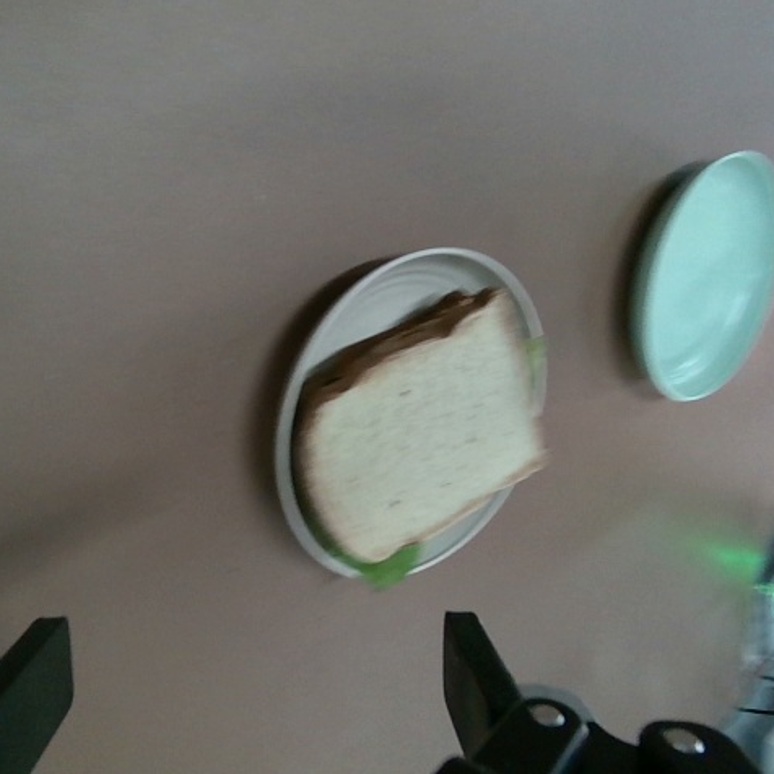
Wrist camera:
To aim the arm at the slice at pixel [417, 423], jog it 7.7 centimeters right and 2.6 centimeters up.
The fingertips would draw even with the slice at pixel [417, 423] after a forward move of 20.1 centimeters.
